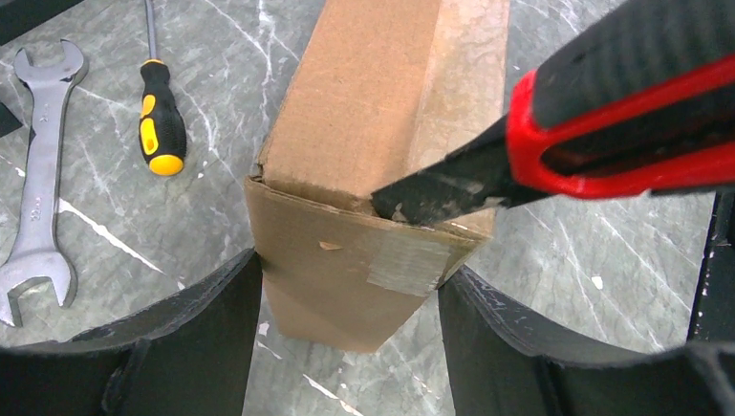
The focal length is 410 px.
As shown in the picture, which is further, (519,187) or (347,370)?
(347,370)

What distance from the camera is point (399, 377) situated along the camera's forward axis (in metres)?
0.256

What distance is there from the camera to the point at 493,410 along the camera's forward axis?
0.083m

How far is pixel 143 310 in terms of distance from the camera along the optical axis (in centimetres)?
8.9

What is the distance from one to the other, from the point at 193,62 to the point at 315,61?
0.901 feet

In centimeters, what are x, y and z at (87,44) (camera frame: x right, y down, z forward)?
(-23.2, -13.5, 34.1)

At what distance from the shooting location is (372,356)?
0.259 meters

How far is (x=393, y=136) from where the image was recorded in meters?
0.110

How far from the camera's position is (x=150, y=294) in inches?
10.14

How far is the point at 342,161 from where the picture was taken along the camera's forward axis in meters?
0.105

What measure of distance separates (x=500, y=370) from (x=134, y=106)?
0.335 metres

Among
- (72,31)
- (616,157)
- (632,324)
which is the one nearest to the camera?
(616,157)

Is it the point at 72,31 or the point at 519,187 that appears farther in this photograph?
the point at 72,31

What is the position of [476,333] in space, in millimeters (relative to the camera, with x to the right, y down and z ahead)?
(26, 29, 96)

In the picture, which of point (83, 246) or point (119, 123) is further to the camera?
point (119, 123)

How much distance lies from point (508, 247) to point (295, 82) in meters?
0.240

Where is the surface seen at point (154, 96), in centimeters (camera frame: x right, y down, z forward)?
(-15.4, -8.1, 29.9)

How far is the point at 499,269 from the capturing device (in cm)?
30.0

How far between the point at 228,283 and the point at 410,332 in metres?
0.185

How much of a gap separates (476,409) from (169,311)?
0.074 m

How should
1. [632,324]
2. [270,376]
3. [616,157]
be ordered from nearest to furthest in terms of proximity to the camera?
[616,157] → [270,376] → [632,324]

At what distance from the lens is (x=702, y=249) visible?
33.5 cm

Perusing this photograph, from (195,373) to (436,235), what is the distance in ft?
0.202
